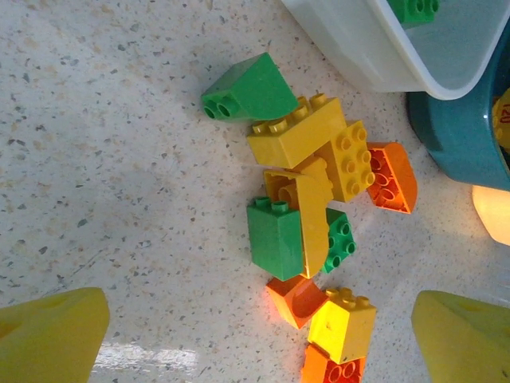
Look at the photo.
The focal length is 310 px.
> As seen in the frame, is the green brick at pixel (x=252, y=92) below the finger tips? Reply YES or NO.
NO.
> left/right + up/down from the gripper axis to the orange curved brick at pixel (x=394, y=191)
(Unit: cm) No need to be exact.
right by 10 / down by 3
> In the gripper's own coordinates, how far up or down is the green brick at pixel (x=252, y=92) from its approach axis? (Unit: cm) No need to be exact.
up by 5
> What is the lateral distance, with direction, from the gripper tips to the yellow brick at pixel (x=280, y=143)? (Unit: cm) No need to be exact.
right by 1
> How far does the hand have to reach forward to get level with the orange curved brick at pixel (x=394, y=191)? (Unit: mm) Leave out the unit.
141
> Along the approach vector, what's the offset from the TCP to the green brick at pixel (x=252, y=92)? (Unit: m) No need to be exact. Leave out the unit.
0.08
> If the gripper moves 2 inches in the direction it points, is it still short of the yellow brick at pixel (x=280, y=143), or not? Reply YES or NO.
YES.
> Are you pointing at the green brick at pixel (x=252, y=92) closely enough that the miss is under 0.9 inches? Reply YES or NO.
NO.
